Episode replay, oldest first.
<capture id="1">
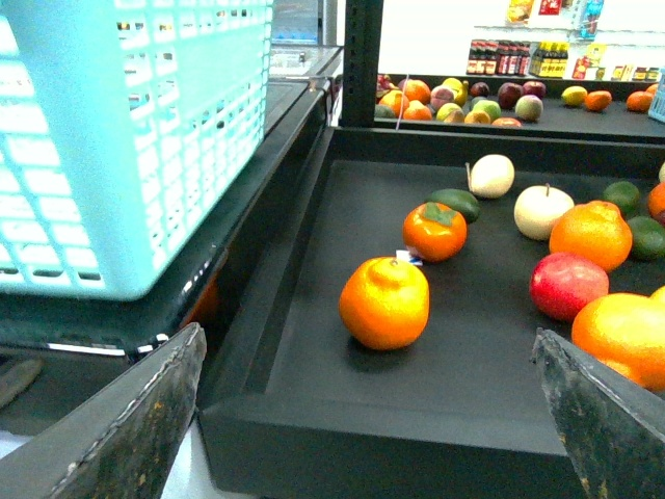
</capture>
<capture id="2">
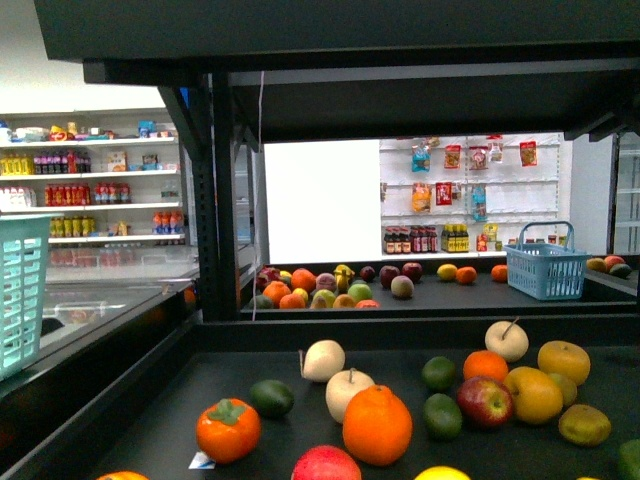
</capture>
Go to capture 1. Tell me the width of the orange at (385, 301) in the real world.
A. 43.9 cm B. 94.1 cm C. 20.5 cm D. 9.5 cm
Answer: D
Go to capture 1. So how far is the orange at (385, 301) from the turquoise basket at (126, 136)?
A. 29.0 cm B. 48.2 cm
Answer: A
